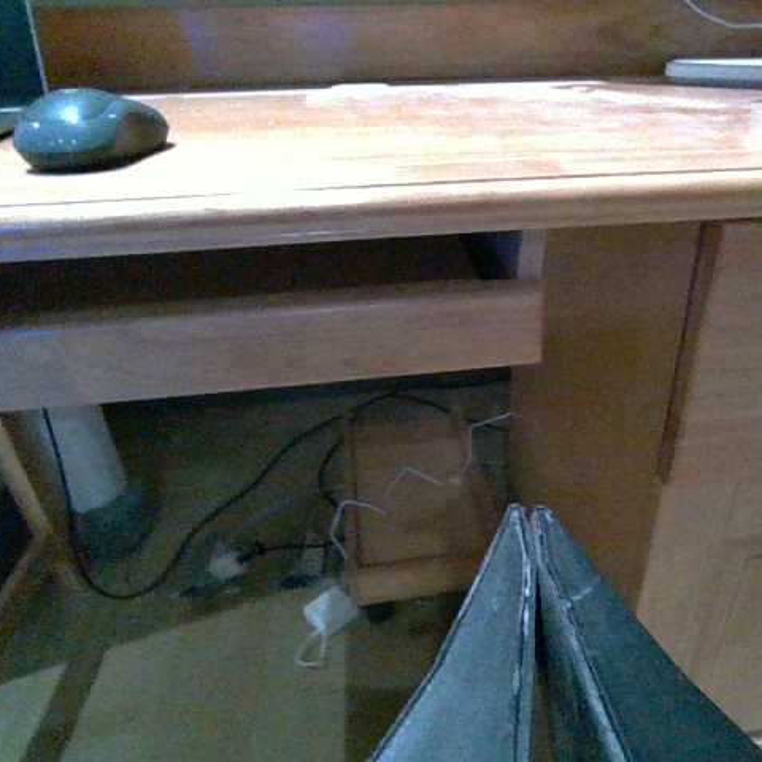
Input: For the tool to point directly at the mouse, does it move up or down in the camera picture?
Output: Up
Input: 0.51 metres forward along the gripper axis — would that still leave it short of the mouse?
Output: No
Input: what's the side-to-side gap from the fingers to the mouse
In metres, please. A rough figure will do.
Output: Left 0.23 metres
